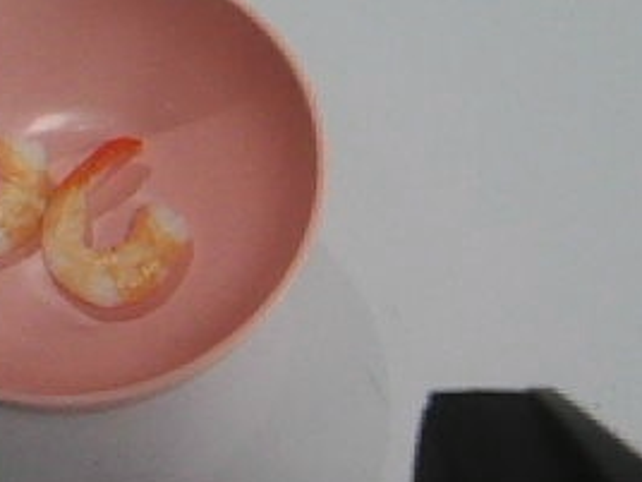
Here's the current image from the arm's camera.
camera proximity the point at x=350, y=8 vs the point at x=291, y=118:
The point at x=291, y=118
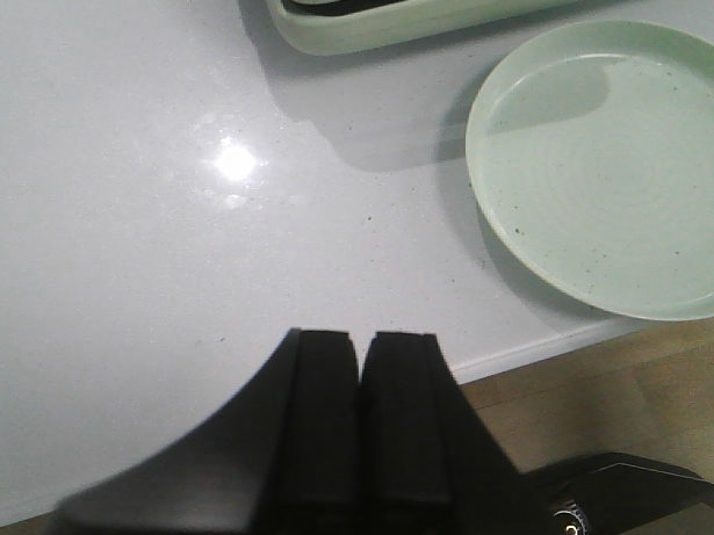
camera proximity the point at x=531, y=436 vs the point at x=44, y=417:
The point at x=44, y=417
